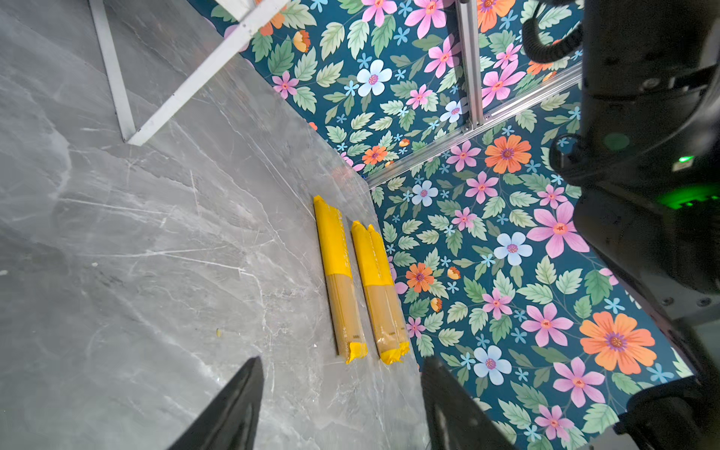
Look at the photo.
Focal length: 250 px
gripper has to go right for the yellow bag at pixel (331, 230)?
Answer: no
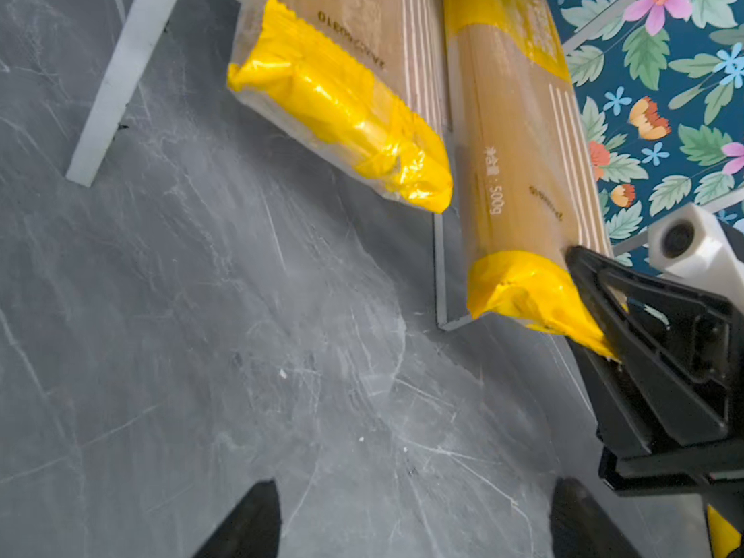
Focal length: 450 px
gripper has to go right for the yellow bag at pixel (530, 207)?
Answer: yes
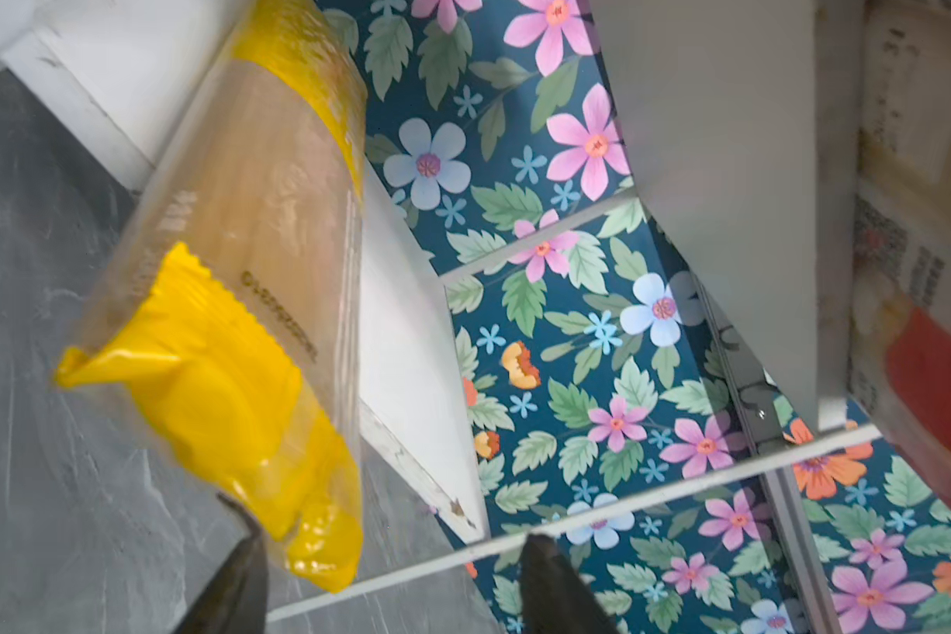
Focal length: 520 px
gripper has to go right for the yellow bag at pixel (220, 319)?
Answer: no
